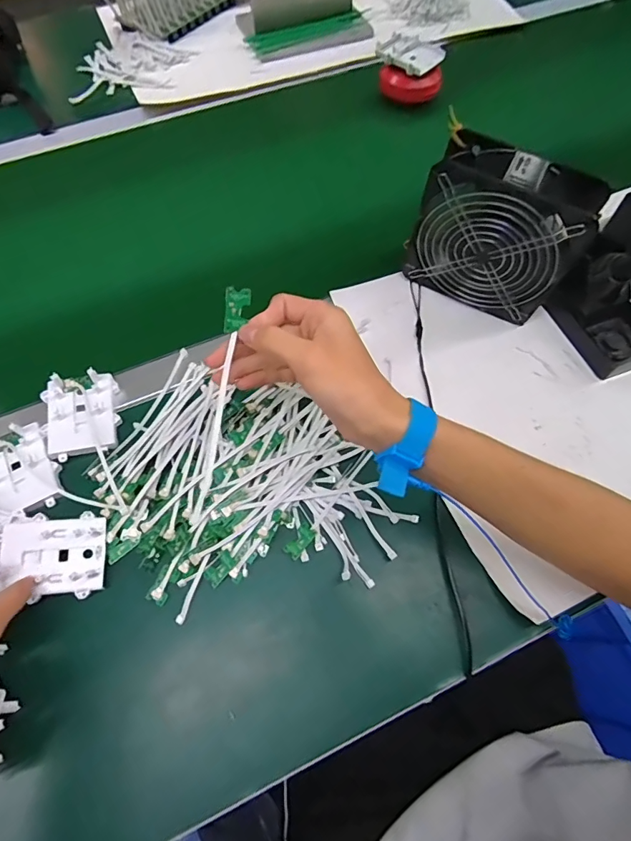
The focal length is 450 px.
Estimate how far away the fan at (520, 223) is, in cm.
45.9
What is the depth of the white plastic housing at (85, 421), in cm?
44.1
